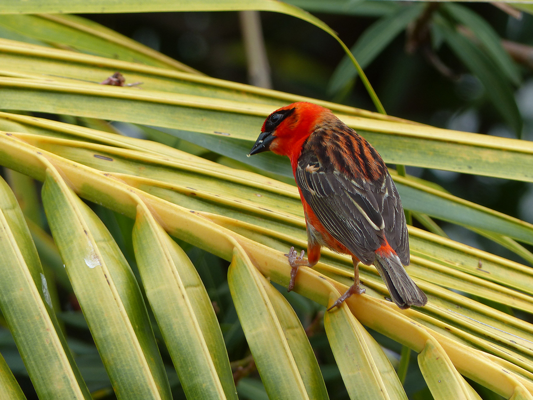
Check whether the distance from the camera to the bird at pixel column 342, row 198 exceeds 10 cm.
yes
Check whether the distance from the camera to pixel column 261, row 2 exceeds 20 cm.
yes
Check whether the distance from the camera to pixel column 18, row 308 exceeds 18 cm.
yes
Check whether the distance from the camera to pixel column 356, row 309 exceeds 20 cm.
yes
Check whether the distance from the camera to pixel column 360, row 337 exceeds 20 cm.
yes
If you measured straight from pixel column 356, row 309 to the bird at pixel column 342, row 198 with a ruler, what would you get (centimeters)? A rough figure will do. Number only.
7
